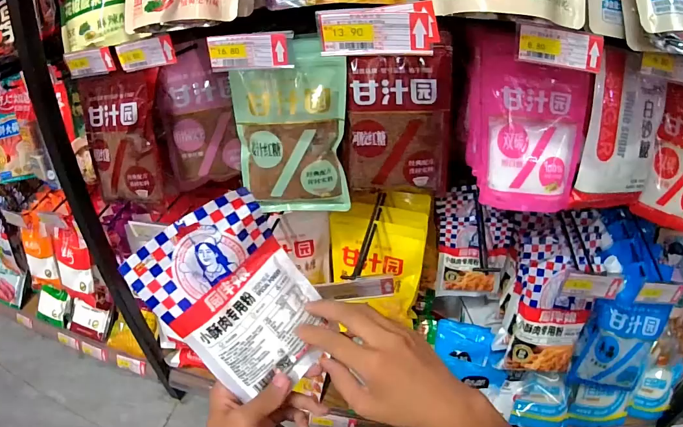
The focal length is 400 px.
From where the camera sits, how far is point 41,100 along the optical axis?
1.454 ft

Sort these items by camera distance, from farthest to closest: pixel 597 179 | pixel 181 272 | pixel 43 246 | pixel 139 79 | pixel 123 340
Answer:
pixel 123 340, pixel 43 246, pixel 139 79, pixel 597 179, pixel 181 272

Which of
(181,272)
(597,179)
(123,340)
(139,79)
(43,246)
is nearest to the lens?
(181,272)

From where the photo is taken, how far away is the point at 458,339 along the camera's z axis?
74.5cm

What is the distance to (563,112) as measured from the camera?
0.439 meters

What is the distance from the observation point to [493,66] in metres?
0.439

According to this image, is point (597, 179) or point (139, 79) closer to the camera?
point (597, 179)

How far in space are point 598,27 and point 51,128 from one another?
0.724 metres

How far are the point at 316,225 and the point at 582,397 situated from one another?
0.637 metres

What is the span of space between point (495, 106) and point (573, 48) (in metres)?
0.138

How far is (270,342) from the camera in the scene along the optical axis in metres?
0.334

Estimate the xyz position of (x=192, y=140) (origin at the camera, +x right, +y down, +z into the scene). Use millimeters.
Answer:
(-232, -116, 590)

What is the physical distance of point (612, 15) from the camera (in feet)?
1.010

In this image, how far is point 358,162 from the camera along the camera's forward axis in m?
0.568

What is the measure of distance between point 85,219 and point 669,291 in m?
0.944

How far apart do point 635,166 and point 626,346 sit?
30.8cm

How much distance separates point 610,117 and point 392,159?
0.312 meters

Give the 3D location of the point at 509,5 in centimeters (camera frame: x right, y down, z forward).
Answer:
(15.5, -18.4, 30.0)

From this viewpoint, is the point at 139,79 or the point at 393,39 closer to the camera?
the point at 393,39

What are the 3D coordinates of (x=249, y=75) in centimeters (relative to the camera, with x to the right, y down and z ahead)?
(-12.0, -18.4, 50.1)

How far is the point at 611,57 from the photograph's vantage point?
381mm

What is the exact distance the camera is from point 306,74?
1.661 ft

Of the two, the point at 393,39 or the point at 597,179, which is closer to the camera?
the point at 393,39
